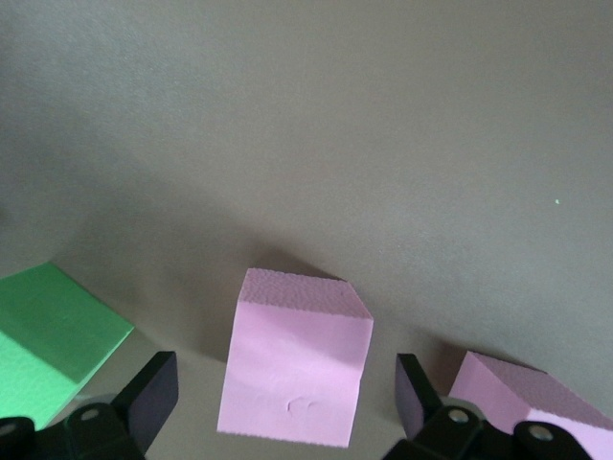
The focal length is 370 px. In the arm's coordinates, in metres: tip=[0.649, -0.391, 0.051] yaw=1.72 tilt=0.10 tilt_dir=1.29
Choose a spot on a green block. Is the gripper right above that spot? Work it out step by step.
Green block: pixel (54, 340)
Spot straight below the gripper: (286, 374)
Gap right in the picture ≈ -0.103 m
Gap up in the picture ≈ 0.016 m
Picture right, in the arm's axes = (cos(yaw), sin(yaw)) = (cos(1.72), sin(1.72)) = (-0.149, 0.989)
Picture up, in the arm's axes = (-sin(yaw), cos(yaw)) = (-0.989, -0.149)
Move = gap right · picture right + gap up · picture up = -0.103 · (-0.149, 0.989) + 0.016 · (-0.989, -0.149) = (0.000, -0.104) m
Target = tip + move = (0.649, -0.391) + (0.000, -0.104) = (0.649, -0.495) m
Length of the move = √(0.000² + (-0.104)²) = 0.104 m
Lined up (within 0.02 m)? 0.104 ≥ 0.02, so no
